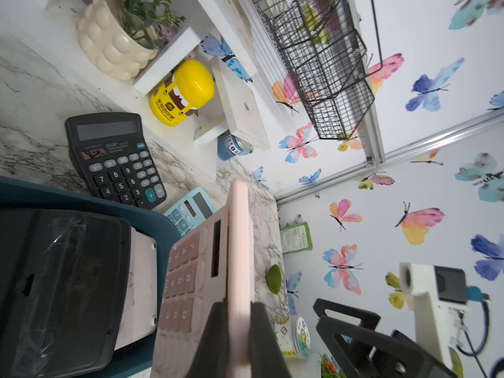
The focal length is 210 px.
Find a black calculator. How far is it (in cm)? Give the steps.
Pixel: (111, 159)
Endpoints: (78, 173), (148, 150)
Size in the image = √((148 − 78)² + (173 − 150)²) = 74 px
Physical size ≈ 11.1 cm
Distance from the camera = focal length × physical size ÷ size in the image = 210 × 11.1 ÷ 74 = 31.5 cm
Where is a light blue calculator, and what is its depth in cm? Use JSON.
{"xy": [193, 209], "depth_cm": 41.0}
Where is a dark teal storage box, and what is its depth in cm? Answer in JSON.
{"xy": [13, 192], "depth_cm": 17.7}
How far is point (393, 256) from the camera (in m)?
0.634
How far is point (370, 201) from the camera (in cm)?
73.2
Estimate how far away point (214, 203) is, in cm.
52.4
